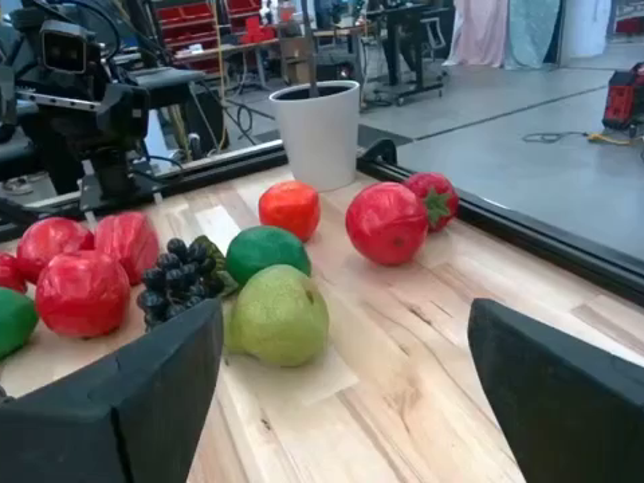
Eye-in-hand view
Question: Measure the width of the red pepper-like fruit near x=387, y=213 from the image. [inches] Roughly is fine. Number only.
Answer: 3

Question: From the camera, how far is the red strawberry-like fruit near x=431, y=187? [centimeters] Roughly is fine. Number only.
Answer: 47

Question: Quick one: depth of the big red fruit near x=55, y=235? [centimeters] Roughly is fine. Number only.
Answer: 48

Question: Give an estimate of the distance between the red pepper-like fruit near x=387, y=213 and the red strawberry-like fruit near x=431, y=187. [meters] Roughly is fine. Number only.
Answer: 0.08

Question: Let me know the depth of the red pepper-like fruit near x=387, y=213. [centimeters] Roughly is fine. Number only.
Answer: 41

